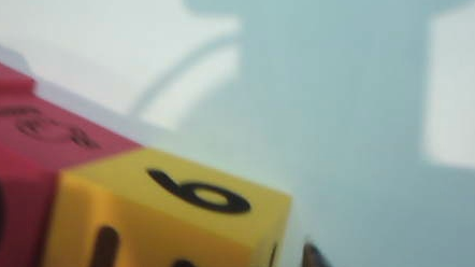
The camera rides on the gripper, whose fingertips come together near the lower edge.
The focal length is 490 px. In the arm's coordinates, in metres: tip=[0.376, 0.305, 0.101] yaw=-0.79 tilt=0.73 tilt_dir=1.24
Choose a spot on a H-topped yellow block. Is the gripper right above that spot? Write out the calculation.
H-topped yellow block: at (161, 238)
Where the gripper would land: (151, 249)
Gap right in the image ≈ 0.002 m
Gap up in the image ≈ 0.004 m
Image right, in the arm's axes = (cos(yaw), sin(yaw)) = (cos(-0.79), sin(-0.79)) = (0.704, -0.710)
Image up, in the arm's axes = (-sin(yaw), cos(yaw)) = (0.710, 0.704)
Move = gap right × image right + gap up × image up = 0.002 × (0.704, -0.710) + 0.004 × (0.710, 0.704) = (0.004, 0.001) m
Target = tip + move = (0.376, 0.305) + (0.004, 0.001) = (0.380, 0.306) m
Distance to move = √(0.004² + 0.001²) = 0.004 m
Lined up (within 0.02 m)? 0.004 < 0.02, so yes
